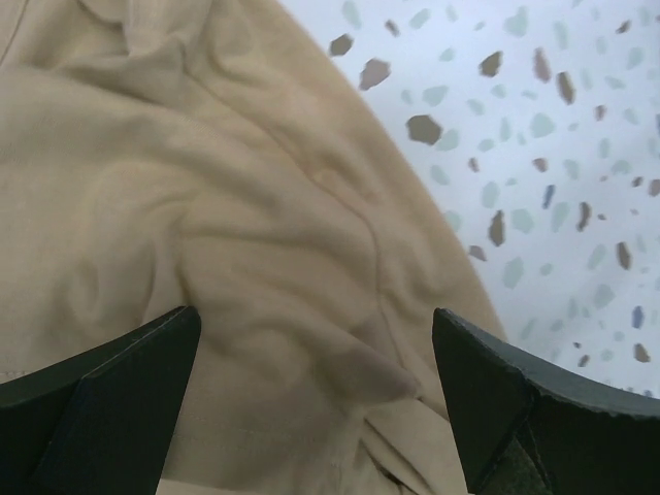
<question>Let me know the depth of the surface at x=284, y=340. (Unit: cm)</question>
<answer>16.2</answer>
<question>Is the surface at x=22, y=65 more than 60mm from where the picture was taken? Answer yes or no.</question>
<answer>yes</answer>
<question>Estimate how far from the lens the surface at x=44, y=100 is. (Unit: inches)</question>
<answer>5.0</answer>
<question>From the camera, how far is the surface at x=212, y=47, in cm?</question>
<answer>15.9</answer>
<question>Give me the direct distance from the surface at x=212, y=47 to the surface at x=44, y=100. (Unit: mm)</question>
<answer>63</answer>
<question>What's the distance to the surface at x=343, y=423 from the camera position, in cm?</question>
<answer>17.2</answer>
